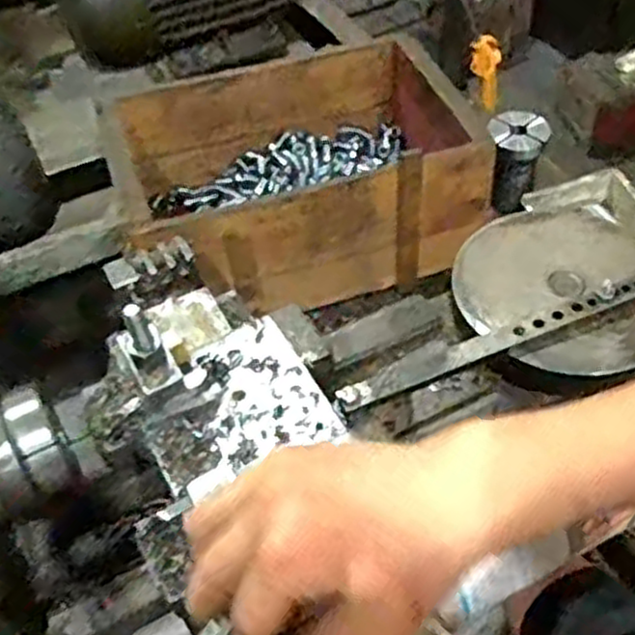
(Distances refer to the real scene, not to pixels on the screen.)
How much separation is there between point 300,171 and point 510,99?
1.46 metres

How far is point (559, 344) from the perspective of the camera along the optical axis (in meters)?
0.58

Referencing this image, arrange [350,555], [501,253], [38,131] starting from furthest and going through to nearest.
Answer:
[38,131], [501,253], [350,555]

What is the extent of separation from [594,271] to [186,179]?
494mm

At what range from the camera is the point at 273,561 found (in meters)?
0.25

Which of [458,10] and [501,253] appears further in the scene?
[458,10]

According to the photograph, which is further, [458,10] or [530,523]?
[458,10]

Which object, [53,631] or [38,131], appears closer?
[53,631]

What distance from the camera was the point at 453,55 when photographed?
8.947 feet

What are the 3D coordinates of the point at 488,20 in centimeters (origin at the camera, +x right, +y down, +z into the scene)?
(56.5, -96.8, 254.7)

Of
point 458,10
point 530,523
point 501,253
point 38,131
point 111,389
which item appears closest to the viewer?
point 530,523

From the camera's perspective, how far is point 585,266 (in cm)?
64.0

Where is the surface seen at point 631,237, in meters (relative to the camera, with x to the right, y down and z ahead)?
(0.278, -0.070, 0.661)

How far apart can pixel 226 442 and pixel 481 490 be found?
0.23 m

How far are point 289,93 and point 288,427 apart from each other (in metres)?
0.52

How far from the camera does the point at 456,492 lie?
0.915 ft

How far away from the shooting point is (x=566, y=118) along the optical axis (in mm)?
2157

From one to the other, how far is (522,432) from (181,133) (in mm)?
685

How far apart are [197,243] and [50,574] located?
0.32m

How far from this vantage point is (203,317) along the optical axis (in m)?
0.61

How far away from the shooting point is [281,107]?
90.1cm

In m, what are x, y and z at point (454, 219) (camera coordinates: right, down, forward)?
(0.138, -0.098, 0.771)

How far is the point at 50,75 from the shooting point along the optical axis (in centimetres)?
125.1
